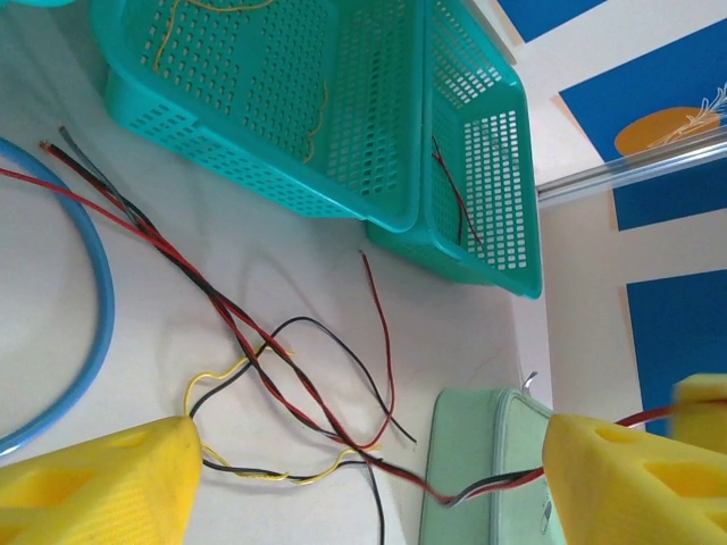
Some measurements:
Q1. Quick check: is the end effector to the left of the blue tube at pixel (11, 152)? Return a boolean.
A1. false

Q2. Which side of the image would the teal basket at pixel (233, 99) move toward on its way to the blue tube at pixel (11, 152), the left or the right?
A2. left

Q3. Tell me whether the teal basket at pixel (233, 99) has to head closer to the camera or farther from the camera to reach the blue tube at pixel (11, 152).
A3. closer

